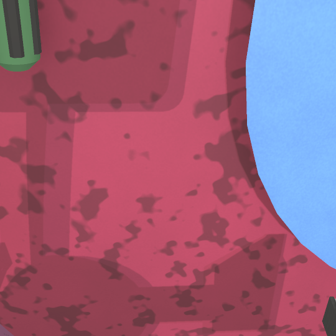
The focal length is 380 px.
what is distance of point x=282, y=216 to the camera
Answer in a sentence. That's 128 mm.
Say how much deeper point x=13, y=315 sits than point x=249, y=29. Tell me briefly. 72 mm more distance.
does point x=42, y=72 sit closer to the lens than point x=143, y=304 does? Yes.
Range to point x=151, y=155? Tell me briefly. Maybe 133 mm.
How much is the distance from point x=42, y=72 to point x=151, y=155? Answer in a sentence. I'd say 44 mm.
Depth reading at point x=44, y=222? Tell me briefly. Depth: 150 mm.
